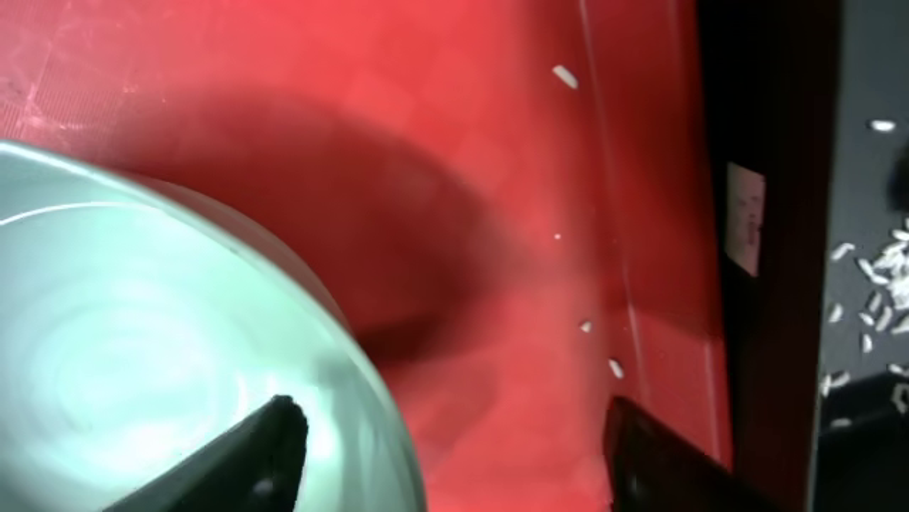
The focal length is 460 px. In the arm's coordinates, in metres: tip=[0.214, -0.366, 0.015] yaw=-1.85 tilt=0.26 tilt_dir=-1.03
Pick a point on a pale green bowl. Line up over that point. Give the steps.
Pale green bowl: pixel (156, 327)
Where the gripper would land: (437, 370)
Error right in the picture ≈ -0.061 m
Error up in the picture ≈ 0.016 m
Picture right, in the arm's axes = (cos(yaw), sin(yaw)) = (cos(-1.85), sin(-1.85)) = (-0.276, -0.961)
Picture up, in the arm's axes = (-sin(yaw), cos(yaw)) = (0.961, -0.276)
Move = error right × picture right + error up × picture up = -0.061 × (-0.276, -0.961) + 0.016 × (0.961, -0.276) = (0.032, 0.054) m
Goal = tip + move = (0.214, -0.366) + (0.032, 0.054) = (0.246, -0.312) m
Length of the move = √(0.032² + 0.054²) = 0.063 m
Lined up before moving (within 0.02 m)? 0.063 ≥ 0.02, so no
